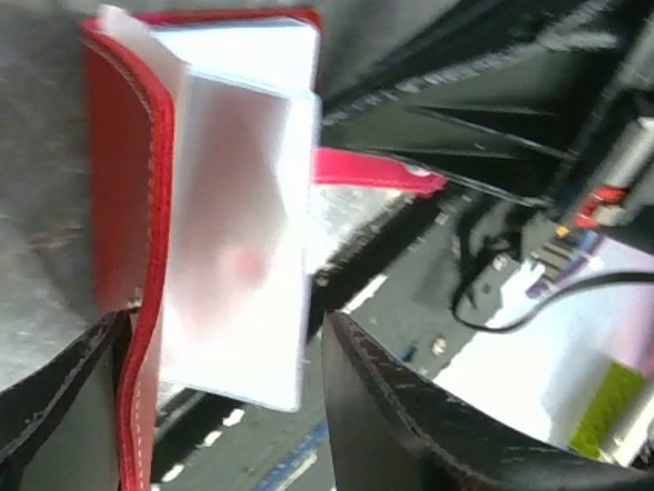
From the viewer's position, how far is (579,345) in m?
0.59

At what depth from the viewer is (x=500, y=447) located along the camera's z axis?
79 millimetres

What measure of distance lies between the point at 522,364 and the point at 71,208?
404 mm

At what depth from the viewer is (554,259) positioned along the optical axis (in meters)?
0.44

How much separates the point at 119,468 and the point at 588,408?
2.136 ft

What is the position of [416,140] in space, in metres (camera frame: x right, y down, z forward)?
(0.028, -0.034, 0.224)

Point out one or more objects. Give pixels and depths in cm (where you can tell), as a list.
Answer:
- raised red cover [111,179]: 16.9 cm
- clear sleeve [234,240]

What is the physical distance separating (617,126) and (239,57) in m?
0.10

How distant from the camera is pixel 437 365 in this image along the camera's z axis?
39.0 cm

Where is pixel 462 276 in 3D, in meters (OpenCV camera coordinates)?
(0.070, 0.016, 0.365)

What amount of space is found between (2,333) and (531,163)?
0.17 metres

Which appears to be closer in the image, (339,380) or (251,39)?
(339,380)

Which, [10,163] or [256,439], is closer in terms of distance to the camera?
[10,163]

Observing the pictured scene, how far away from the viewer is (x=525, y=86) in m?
0.20

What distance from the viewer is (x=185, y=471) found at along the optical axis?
0.877 ft

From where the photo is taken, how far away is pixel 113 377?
0.381 feet

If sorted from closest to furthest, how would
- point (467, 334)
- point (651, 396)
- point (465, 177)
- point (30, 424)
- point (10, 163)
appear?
point (30, 424) → point (10, 163) → point (465, 177) → point (467, 334) → point (651, 396)

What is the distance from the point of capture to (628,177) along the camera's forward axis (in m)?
0.20
